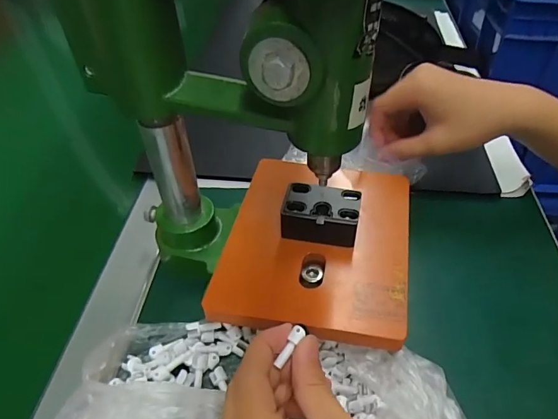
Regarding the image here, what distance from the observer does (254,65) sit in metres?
0.202

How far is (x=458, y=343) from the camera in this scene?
31.3 centimetres

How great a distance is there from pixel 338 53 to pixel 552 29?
1.528 feet

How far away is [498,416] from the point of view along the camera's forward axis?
0.859ft

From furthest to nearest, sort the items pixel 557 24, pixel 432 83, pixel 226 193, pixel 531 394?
pixel 557 24 > pixel 226 193 > pixel 432 83 > pixel 531 394

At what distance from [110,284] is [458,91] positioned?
0.325 m

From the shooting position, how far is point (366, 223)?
0.317 m

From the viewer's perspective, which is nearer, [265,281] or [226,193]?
[265,281]

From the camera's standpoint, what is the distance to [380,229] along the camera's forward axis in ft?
1.022

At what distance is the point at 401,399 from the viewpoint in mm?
228

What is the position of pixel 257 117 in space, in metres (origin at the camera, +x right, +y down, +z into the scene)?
(-0.011, -0.049, 0.235)

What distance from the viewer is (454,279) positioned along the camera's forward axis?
35.0cm

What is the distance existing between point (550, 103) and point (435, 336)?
221 mm

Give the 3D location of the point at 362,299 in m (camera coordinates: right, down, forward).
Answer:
(0.056, 0.060, 0.266)

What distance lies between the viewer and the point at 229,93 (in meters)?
0.240

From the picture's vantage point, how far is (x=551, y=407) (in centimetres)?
25.6

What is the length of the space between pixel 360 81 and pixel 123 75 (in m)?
0.125

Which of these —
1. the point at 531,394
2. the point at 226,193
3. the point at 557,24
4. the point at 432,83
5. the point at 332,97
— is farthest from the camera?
the point at 557,24

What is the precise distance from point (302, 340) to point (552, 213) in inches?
26.56

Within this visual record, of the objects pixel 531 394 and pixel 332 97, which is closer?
pixel 332 97

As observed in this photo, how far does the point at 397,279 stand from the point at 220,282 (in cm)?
12.1

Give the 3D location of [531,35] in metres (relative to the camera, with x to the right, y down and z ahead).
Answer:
(0.316, -0.215, 0.509)

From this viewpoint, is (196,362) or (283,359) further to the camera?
(196,362)
